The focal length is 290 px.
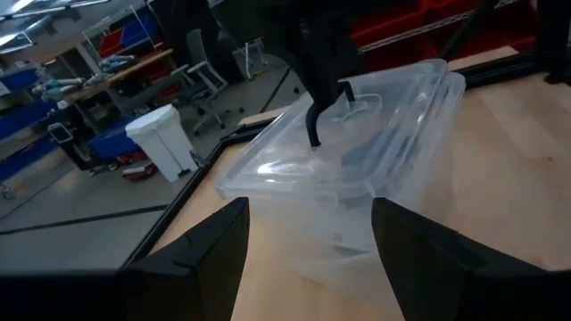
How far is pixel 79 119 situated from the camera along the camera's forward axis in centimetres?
340.3

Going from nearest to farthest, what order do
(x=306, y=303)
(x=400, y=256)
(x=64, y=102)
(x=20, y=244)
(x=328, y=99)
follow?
(x=400, y=256) → (x=328, y=99) → (x=306, y=303) → (x=20, y=244) → (x=64, y=102)

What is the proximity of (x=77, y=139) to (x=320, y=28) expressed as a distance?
13.784 ft

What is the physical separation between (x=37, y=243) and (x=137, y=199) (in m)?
1.078

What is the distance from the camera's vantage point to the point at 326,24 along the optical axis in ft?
0.788

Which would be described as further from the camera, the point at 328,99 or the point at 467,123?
the point at 467,123

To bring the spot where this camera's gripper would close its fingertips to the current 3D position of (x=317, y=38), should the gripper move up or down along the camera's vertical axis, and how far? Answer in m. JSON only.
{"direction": "up", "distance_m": 0.126}

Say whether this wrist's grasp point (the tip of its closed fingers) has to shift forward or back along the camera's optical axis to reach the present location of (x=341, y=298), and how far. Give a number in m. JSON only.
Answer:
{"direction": "forward", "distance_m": 0.209}

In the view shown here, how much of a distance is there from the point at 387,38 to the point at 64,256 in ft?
9.592

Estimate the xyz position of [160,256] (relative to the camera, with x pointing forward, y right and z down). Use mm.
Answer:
(64, -28, 21)

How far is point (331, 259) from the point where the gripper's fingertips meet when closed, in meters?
0.282

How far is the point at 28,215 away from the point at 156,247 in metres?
4.237

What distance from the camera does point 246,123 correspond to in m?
0.893

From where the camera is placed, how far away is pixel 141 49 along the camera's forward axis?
184.68 inches

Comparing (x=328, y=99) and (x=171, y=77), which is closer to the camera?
(x=328, y=99)

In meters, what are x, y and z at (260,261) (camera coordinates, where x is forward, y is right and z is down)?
(0.408, -0.037, 0.139)

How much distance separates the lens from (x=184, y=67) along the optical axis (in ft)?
11.882

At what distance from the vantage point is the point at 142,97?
345.3 centimetres

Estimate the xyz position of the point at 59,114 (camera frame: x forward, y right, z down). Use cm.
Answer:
(337.3, -269.4, -57.4)

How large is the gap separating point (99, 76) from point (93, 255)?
7.001 ft

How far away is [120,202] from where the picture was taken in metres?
2.803

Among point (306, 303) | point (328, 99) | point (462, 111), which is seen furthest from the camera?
point (462, 111)

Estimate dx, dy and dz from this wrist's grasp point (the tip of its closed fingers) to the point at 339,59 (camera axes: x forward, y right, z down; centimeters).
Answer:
(16.3, 3.9, -11.7)

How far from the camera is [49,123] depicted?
3465 millimetres

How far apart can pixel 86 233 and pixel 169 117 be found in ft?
4.125

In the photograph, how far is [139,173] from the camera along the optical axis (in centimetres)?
308.7

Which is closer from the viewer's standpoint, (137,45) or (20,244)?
(20,244)
